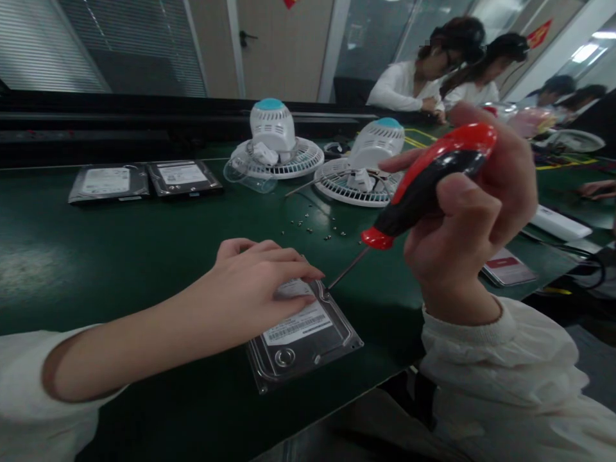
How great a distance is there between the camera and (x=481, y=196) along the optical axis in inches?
3.65

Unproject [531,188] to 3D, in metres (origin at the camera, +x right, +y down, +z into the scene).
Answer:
(0.116, -0.029, 0.105)

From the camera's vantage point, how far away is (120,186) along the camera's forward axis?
13.56 inches

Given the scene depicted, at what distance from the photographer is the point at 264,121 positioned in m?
0.39

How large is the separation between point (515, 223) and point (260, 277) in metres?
0.16

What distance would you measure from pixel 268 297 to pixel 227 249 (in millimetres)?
76

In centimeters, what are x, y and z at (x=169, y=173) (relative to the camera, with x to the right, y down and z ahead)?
(-25.3, -13.8, 38.2)

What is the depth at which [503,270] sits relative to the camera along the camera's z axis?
0.965ft

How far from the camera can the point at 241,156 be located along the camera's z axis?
459mm

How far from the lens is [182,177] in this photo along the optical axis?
0.38 m

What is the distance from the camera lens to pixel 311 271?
18.5 centimetres

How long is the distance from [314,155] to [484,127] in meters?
0.41

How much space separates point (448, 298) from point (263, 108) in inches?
18.87

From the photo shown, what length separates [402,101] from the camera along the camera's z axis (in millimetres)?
1019

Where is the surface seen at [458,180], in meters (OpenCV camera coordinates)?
(0.073, -0.032, 0.099)

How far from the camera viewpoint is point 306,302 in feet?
0.61
